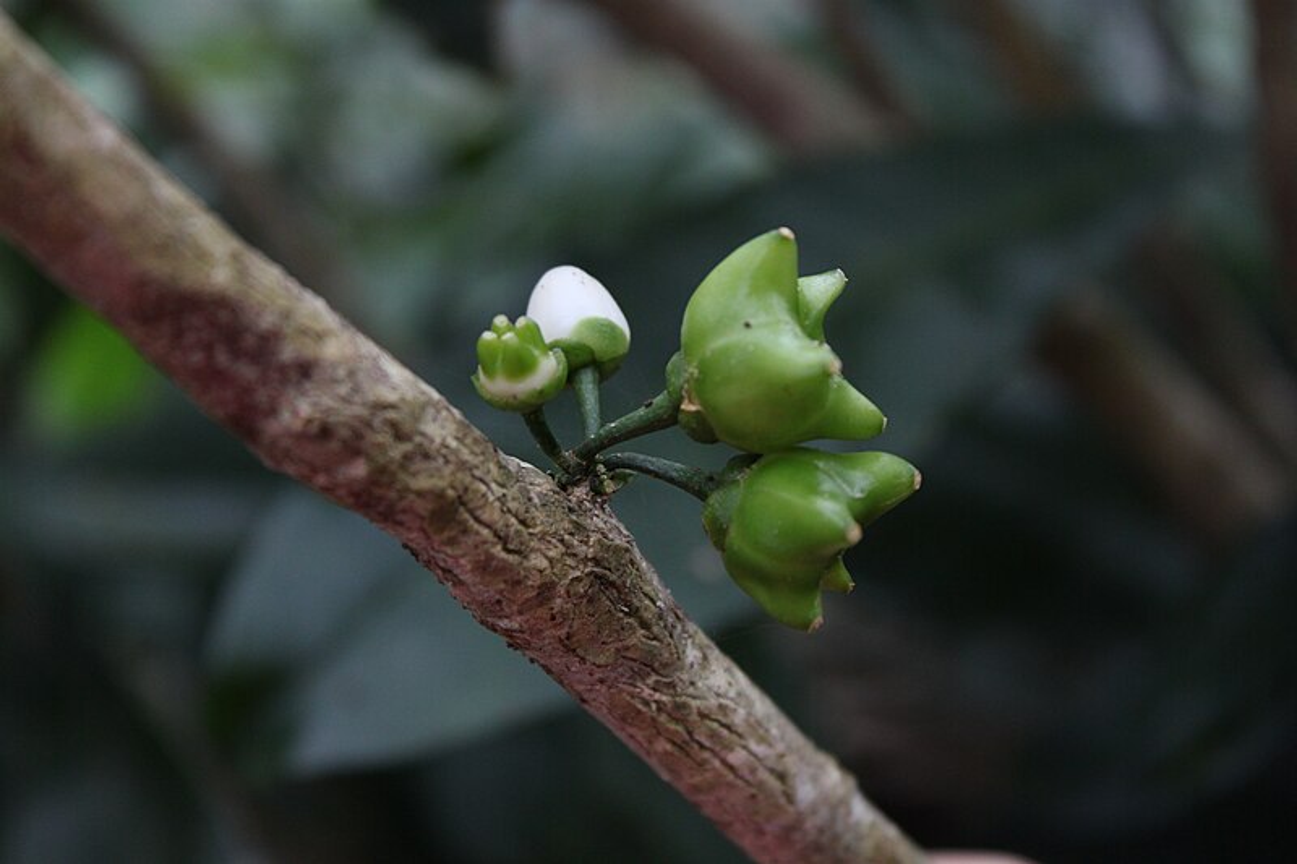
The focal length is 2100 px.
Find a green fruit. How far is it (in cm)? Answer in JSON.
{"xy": [767, 355], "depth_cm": 12.9}
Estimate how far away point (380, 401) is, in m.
0.12
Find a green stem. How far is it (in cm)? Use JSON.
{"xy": [665, 472], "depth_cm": 13.7}
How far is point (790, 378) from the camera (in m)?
0.13
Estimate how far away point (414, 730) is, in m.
0.21
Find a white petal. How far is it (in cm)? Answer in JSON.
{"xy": [571, 302], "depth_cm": 14.0}
